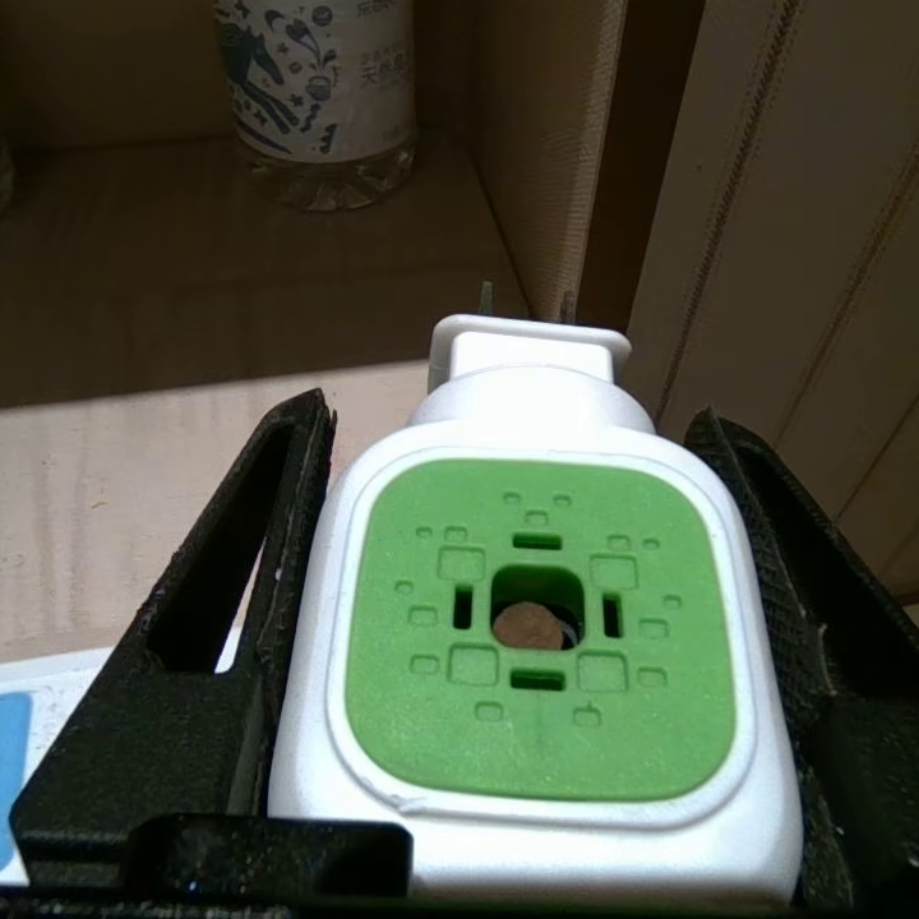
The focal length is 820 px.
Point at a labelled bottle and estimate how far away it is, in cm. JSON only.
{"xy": [314, 55], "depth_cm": 27.1}
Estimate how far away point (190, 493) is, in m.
0.24
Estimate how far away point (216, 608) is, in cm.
8.8
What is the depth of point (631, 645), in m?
0.07
